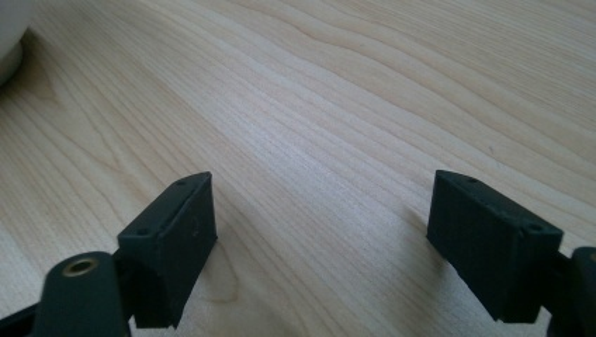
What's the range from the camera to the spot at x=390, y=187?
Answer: about 4.6 in
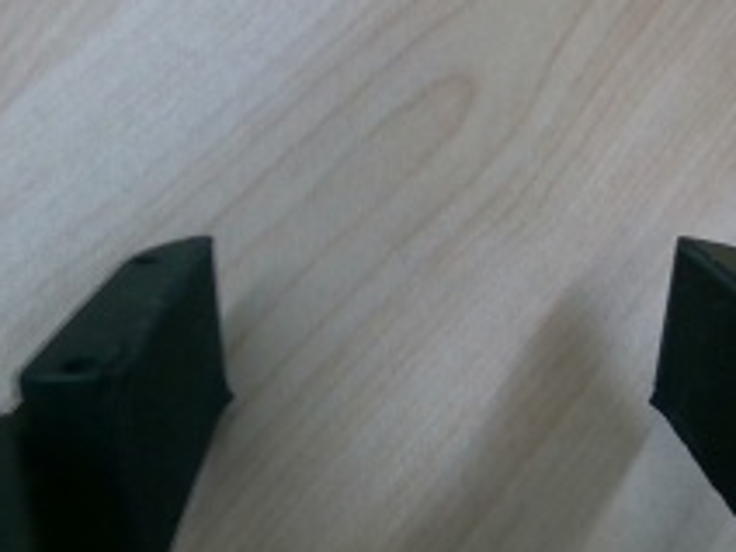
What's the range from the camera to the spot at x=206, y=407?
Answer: about 3.6 in
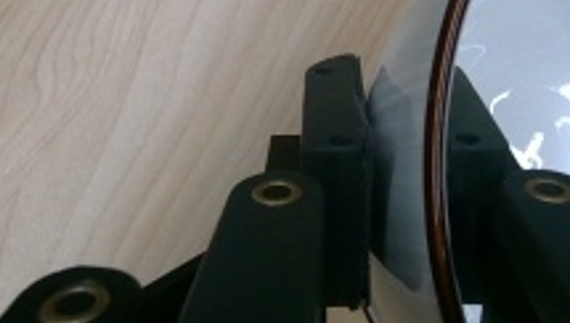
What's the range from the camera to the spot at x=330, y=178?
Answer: about 3.4 in
